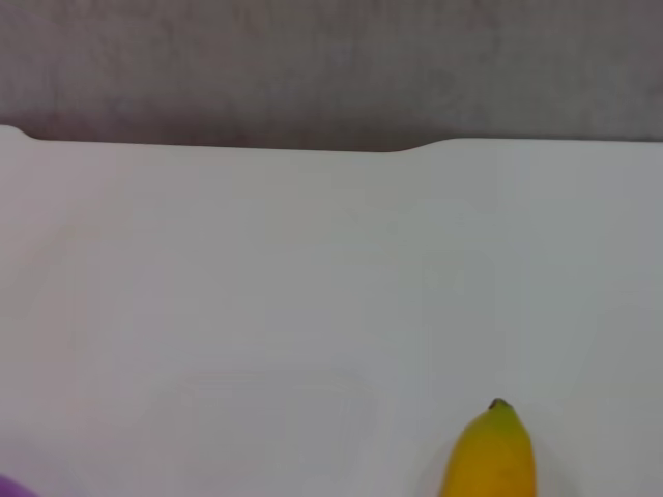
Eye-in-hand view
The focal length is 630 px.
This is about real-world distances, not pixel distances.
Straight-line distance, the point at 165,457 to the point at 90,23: 0.365 metres.
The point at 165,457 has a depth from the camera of 0.318 metres.
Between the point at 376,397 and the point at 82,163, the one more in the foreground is the point at 376,397.
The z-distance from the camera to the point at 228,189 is 0.485 metres.
